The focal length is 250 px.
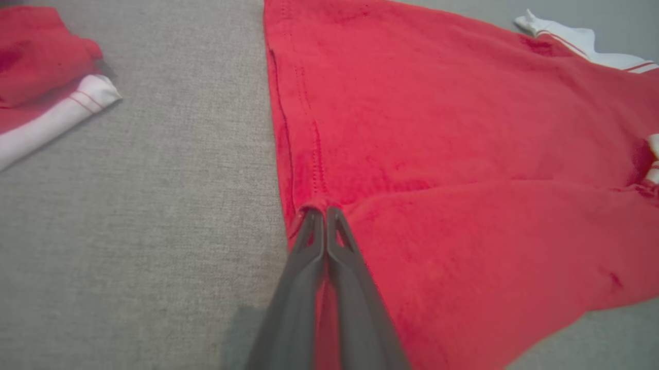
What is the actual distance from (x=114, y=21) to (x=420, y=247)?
0.234 m

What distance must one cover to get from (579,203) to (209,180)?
224mm

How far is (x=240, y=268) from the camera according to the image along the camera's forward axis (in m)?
0.114

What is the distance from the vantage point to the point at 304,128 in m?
0.143

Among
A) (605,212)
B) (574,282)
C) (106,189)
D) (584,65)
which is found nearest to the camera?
(106,189)

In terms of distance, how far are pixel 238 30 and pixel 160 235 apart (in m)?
0.147

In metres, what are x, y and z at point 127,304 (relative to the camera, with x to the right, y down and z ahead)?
(-0.083, 0.045, 0.101)

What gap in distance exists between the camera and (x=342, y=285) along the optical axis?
0.071m

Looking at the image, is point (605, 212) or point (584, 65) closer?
point (605, 212)

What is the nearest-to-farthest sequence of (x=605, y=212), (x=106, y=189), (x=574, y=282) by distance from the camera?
(x=106, y=189)
(x=574, y=282)
(x=605, y=212)

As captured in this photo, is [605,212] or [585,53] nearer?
[605,212]

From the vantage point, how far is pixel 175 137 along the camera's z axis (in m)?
0.129

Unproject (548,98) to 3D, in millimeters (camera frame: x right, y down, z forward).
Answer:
(184, -83, 204)

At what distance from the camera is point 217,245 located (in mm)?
115

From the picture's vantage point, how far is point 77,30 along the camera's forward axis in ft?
0.481

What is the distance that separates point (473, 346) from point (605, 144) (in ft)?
0.696

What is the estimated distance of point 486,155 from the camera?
0.534ft

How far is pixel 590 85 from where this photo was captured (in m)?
0.228

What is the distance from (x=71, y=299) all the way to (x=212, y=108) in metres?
0.109

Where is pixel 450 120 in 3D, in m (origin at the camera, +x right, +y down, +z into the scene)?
(0.083, -0.052, 0.172)

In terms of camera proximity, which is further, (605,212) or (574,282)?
(605,212)

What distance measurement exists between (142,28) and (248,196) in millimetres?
138

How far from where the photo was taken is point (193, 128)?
133 mm
